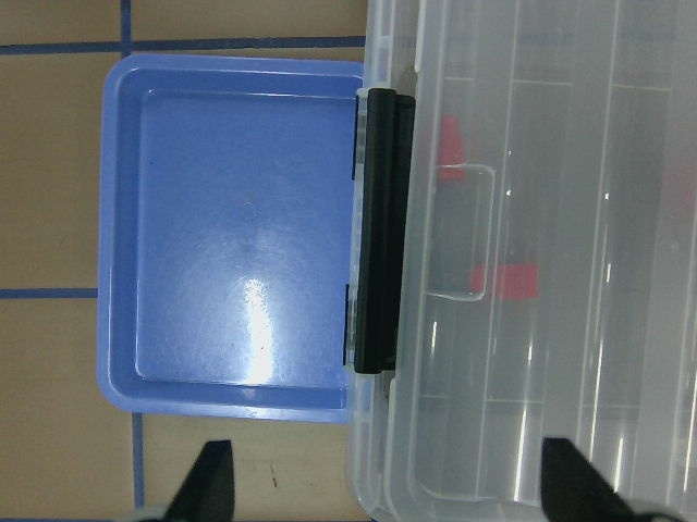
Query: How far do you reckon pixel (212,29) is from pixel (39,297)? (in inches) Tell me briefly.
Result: The distance is about 12.2 inches.
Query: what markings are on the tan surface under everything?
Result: It has straight dark blue lines crossing it like a grid.
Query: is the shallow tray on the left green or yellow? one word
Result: Blue.
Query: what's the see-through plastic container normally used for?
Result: It's normally used for storing things while keeping them visible.
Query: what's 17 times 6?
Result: 17 times 6 is 102.
